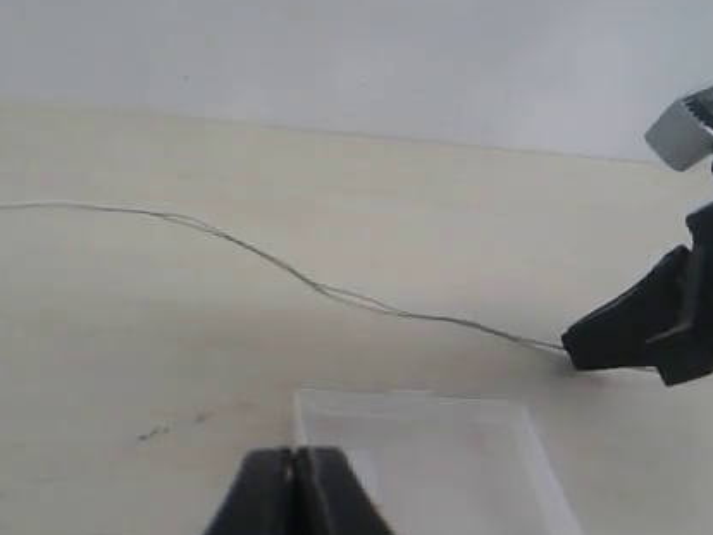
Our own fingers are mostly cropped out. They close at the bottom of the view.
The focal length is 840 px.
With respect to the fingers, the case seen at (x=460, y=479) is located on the right.
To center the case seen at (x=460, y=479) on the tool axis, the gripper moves 7.6 centimeters right and 14.1 centimeters down.
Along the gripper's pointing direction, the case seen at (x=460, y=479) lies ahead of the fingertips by 22.2 centimeters.
